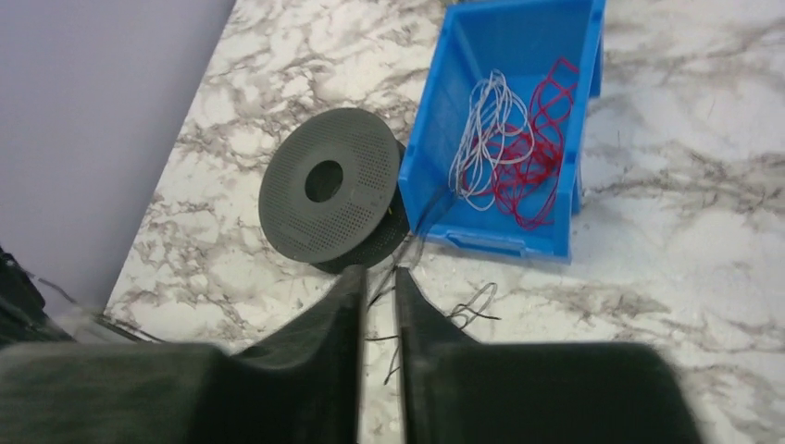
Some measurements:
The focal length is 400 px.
Horizontally in the photo, is the path from the blue bin at [511, 36] to the spool at [333, 221] to the right or to the left?
left
Does a forward move of 35 cm take the gripper's fingertips past the spool at [333, 221]?
yes
Which direction on screen, down or up, brings the spool at [333, 221] to the blue bin at [511, 36]?
up
